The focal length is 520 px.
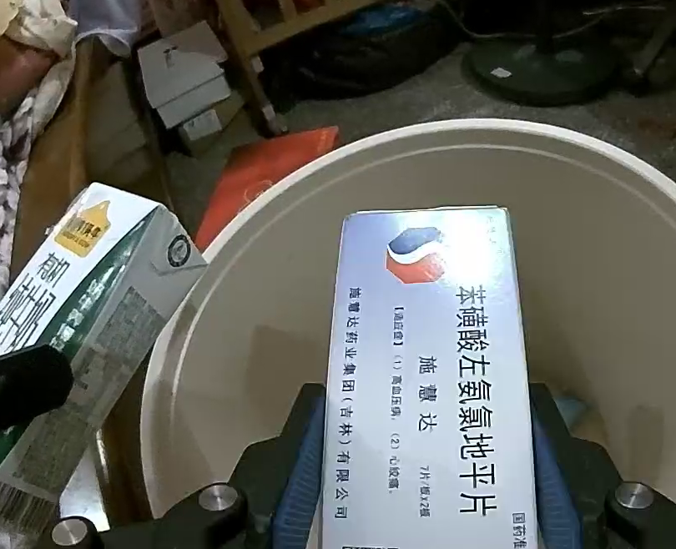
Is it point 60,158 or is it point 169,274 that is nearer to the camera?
point 169,274

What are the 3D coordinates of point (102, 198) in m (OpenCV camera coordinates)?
(-0.082, -0.025, 0.163)

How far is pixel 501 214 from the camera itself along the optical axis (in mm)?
130

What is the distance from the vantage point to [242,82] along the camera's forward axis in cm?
103.7

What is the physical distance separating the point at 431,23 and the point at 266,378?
973 millimetres

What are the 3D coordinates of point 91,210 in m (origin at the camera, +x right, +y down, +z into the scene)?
(-0.085, -0.021, 0.162)

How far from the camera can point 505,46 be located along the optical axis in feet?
3.327

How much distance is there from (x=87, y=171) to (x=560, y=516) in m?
0.419

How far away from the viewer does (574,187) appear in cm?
24.1

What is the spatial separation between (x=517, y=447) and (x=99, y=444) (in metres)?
0.193

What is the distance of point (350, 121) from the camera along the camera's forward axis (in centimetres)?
105.4

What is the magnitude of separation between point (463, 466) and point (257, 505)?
1.68 inches

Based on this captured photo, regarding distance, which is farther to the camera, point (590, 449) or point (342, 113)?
point (342, 113)

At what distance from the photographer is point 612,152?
215 millimetres

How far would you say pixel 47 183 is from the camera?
38.4 cm

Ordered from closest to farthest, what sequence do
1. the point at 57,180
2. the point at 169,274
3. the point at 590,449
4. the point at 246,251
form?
the point at 590,449 → the point at 169,274 → the point at 246,251 → the point at 57,180

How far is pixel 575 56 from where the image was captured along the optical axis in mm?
936

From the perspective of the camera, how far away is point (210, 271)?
0.836ft

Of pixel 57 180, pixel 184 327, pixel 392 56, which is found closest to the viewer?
pixel 184 327

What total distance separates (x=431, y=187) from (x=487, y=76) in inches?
32.59

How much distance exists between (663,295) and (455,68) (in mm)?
993

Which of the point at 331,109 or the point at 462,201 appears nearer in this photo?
the point at 462,201

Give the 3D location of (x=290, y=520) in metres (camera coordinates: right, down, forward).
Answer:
(-0.009, 0.042, 0.081)
